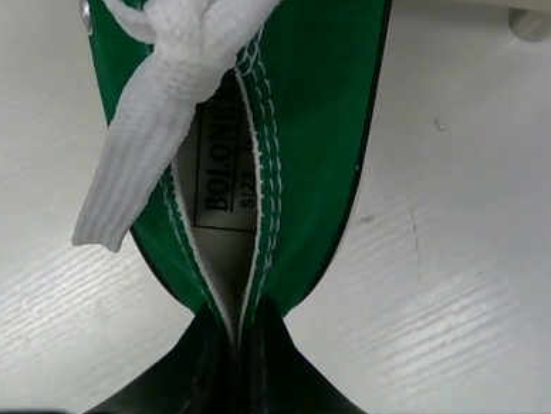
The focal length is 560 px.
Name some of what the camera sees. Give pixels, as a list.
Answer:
- green lace-up sneaker (287, 110)

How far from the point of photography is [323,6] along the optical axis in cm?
12.4

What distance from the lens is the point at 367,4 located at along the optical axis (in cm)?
12.7

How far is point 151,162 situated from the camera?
0.369 feet

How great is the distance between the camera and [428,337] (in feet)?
0.86

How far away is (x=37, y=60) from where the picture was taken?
0.27 metres

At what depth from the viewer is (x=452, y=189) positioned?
26.5 centimetres

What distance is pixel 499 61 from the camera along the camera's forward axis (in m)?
0.27

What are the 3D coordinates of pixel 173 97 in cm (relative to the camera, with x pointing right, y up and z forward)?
(-1.9, 2.0, 10.6)

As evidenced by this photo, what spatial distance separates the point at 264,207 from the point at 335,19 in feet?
0.14

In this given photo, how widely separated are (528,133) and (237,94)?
188 mm

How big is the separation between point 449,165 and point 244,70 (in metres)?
0.17

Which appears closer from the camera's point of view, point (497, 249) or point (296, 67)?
point (296, 67)

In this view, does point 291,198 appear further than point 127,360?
No

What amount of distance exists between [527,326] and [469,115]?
0.10 meters

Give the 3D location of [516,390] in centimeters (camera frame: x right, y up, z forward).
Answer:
(11.3, -8.6, 26.1)

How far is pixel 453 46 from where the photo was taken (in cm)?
26.8

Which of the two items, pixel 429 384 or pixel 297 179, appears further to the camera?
pixel 429 384
